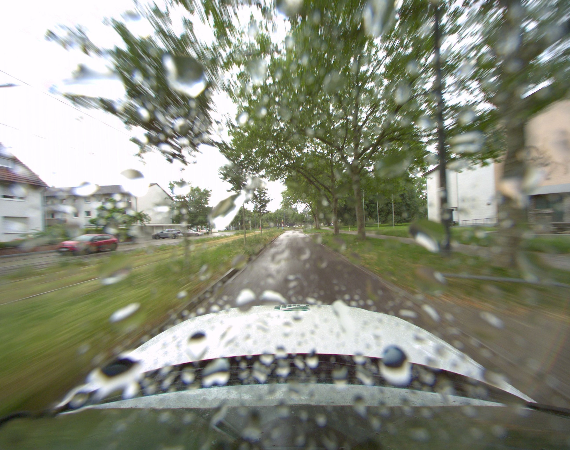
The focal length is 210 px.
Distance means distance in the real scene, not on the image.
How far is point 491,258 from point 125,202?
50.4 m

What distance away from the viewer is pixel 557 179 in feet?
75.5

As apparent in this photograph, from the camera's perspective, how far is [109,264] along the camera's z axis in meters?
10.5

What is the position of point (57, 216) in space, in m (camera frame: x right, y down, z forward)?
(-45.69, -1.50, 42.11)

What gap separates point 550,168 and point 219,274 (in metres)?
36.0

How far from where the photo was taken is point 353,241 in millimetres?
14817

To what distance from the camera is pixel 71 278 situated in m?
7.20

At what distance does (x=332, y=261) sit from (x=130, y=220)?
87.6 feet

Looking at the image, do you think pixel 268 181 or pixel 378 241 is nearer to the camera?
pixel 378 241

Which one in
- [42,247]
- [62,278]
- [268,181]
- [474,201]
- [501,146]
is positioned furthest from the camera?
[474,201]

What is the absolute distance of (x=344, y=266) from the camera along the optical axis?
25.6ft

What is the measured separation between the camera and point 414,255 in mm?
8282

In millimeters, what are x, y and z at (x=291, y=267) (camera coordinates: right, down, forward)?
(76, 1544, 7538)

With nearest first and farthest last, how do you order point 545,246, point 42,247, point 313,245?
1. point 545,246
2. point 313,245
3. point 42,247

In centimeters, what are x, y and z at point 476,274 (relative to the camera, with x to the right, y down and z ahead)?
(369, 98, 419)

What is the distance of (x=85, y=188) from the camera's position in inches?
1823

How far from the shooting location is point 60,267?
977 centimetres

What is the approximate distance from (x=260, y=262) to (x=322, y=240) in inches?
385

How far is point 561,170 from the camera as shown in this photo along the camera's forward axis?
22.8m

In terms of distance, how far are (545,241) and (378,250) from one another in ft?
23.6

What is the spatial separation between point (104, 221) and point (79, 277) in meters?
21.4

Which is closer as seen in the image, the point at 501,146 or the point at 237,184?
the point at 501,146

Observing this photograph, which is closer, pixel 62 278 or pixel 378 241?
pixel 62 278
